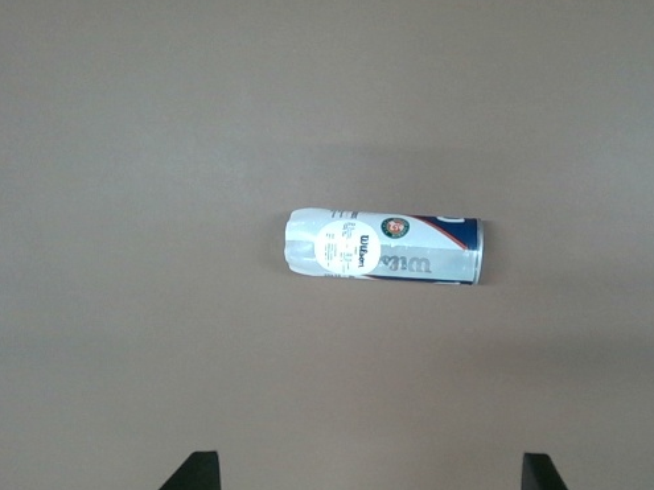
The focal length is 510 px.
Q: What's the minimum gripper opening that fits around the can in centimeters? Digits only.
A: 7
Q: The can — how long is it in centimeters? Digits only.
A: 21
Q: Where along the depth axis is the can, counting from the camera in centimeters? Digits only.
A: 54
